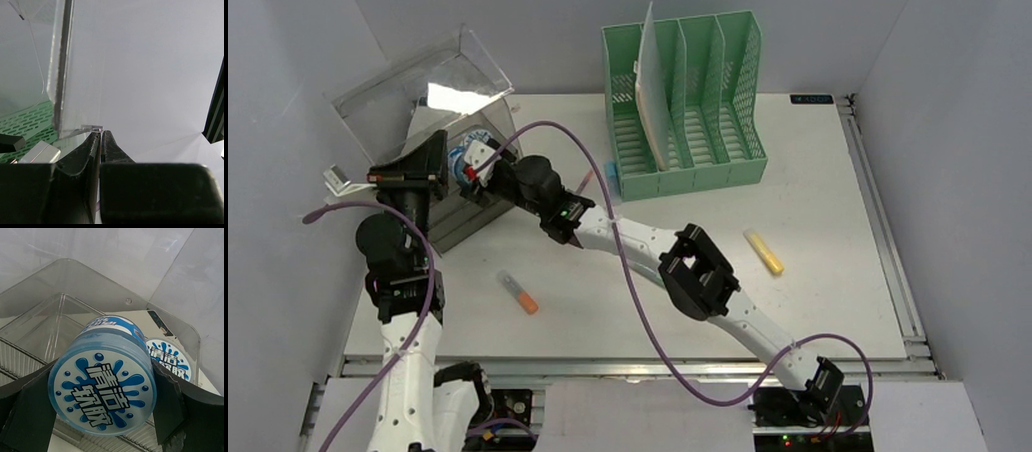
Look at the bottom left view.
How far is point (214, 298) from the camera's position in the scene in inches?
16.90

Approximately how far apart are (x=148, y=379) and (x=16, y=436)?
0.071 meters

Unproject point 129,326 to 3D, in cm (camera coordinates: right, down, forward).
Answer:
(1.4, -1.1, 14.6)

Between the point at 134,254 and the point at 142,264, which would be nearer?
the point at 134,254

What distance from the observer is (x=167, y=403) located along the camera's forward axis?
0.316 feet

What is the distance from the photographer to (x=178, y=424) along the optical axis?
80mm

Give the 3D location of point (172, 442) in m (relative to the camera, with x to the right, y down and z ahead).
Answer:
(0.030, 0.051, 0.088)

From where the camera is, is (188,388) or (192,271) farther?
(192,271)

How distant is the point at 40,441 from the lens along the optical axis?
0.102 meters

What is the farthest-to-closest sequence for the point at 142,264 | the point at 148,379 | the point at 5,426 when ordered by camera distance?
the point at 142,264 > the point at 148,379 > the point at 5,426

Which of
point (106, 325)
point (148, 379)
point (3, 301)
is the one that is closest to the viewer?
point (148, 379)

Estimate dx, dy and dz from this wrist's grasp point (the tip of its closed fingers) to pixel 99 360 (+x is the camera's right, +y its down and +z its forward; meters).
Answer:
(-0.002, -0.007, -0.044)

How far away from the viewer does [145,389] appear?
10.9 cm

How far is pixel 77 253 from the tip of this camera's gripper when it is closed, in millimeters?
292

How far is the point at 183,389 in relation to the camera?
85 mm

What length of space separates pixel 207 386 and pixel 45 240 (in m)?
0.476

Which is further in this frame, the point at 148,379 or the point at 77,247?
the point at 77,247

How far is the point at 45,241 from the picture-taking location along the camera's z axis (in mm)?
318

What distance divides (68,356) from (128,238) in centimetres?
36.1

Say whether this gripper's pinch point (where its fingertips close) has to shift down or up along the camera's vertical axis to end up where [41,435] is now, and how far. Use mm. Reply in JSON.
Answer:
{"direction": "down", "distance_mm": 36}

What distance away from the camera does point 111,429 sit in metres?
0.122

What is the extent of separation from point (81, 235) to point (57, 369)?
312 mm

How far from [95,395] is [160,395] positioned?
40 mm

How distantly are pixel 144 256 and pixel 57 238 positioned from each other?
0.212 metres

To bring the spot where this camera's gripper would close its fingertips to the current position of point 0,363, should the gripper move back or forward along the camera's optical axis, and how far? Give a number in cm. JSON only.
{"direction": "forward", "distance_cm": 4.2}

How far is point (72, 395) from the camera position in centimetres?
11.4

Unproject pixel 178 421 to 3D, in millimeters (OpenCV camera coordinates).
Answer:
(30, 37, 81)
